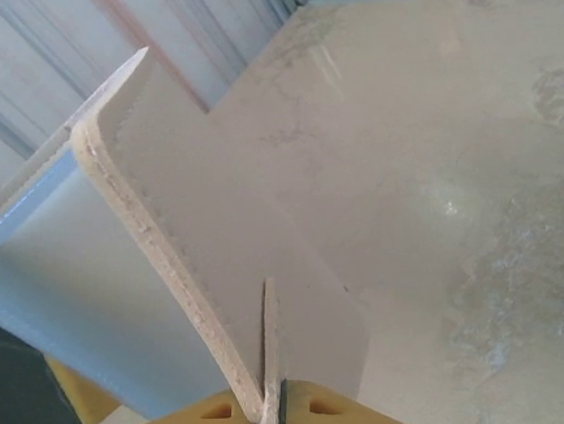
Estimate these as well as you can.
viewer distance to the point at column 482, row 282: 38.0 cm
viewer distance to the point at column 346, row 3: 77.1 cm
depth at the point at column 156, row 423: 7.4 cm
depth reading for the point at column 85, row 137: 7.2 cm
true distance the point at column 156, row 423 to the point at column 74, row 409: 9.4 cm
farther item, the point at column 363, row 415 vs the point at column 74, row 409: the point at column 74, row 409
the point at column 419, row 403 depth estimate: 34.7 cm
